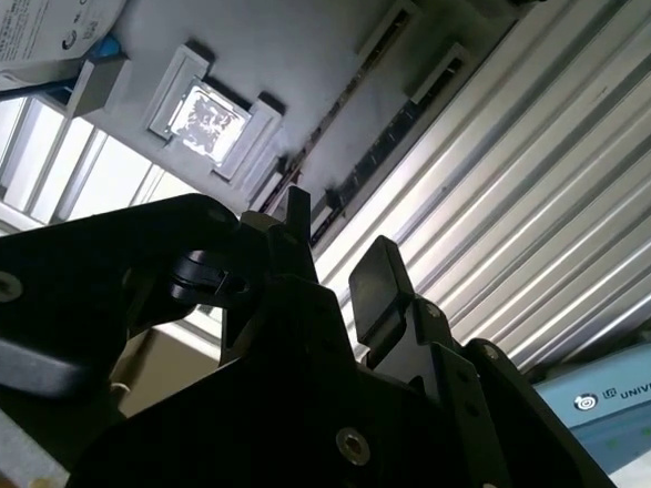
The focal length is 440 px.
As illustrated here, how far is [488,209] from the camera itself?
0.29 meters

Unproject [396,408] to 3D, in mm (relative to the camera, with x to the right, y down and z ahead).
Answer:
(13, 31, 83)

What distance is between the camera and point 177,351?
36.2cm

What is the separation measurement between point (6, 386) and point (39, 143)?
26.5 centimetres

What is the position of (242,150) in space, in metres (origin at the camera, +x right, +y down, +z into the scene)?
(-0.049, -0.055, 0.258)

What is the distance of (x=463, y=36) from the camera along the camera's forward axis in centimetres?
23.8

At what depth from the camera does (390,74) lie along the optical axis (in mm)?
246

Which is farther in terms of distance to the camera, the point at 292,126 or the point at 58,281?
the point at 292,126

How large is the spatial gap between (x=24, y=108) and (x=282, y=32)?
0.541 feet

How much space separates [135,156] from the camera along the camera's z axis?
27.6cm

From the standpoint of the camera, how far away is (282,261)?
0.348ft

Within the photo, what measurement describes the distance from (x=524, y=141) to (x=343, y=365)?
0.807 ft

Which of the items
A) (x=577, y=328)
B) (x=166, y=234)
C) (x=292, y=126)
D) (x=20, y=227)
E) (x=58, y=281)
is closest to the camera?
(x=58, y=281)

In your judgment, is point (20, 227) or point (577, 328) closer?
point (20, 227)

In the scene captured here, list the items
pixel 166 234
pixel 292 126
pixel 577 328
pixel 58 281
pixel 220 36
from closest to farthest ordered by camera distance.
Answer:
pixel 58 281
pixel 166 234
pixel 220 36
pixel 292 126
pixel 577 328

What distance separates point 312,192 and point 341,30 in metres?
0.09

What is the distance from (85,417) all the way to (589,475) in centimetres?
8.7

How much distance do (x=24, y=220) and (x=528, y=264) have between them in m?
0.36

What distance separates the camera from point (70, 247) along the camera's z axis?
7.7 centimetres

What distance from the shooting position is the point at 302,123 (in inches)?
10.17

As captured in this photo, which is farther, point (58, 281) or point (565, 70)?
point (565, 70)

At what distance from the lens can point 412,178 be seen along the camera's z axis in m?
0.28

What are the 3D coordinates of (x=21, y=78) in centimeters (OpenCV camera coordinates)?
(-12.9, -7.0, 18.3)
